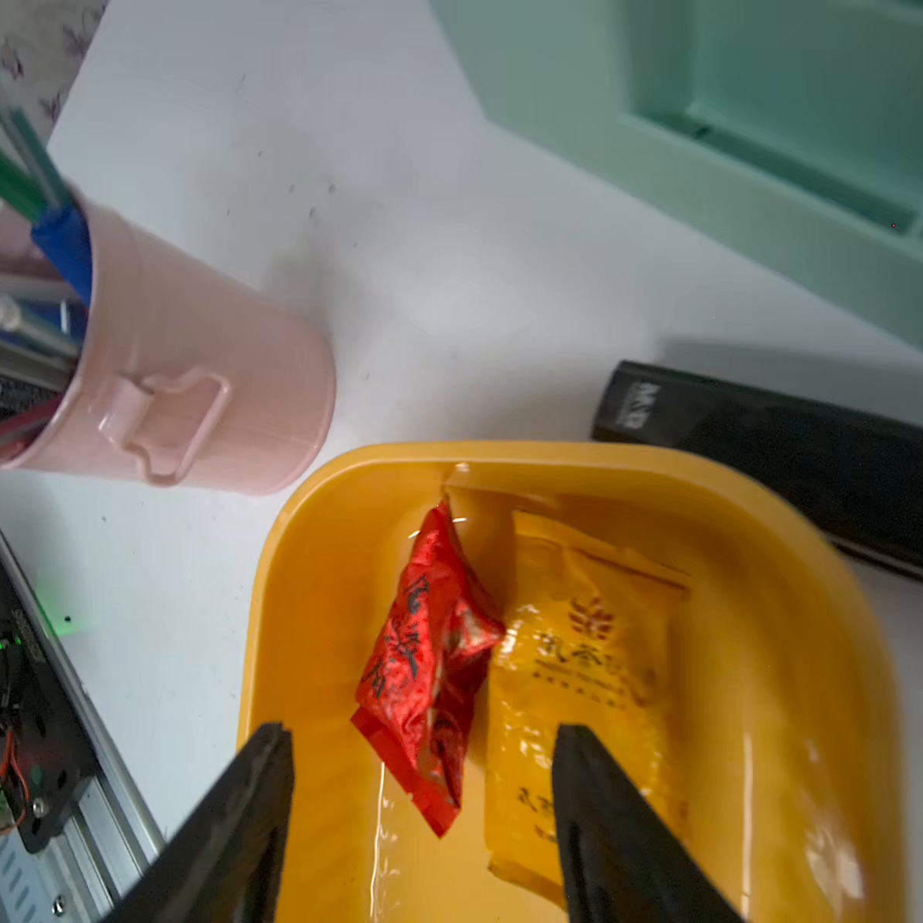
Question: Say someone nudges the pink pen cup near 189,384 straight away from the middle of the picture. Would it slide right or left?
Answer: left

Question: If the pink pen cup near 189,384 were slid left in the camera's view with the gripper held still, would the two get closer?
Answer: no

